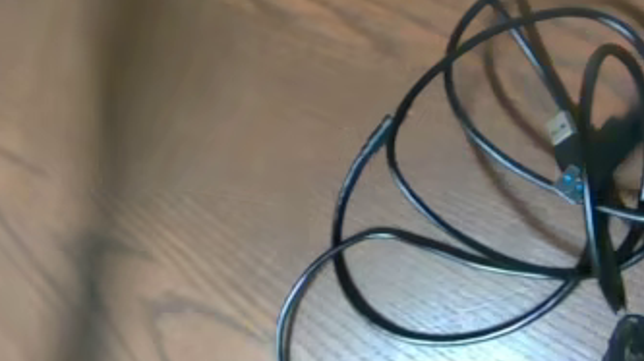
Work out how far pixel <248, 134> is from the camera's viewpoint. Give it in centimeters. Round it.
39 centimeters
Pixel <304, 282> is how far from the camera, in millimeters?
360 millimeters
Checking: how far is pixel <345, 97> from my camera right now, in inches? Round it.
14 inches
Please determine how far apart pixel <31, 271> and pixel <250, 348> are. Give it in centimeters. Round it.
23 centimeters
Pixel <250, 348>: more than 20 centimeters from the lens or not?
yes
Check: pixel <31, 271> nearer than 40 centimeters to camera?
no
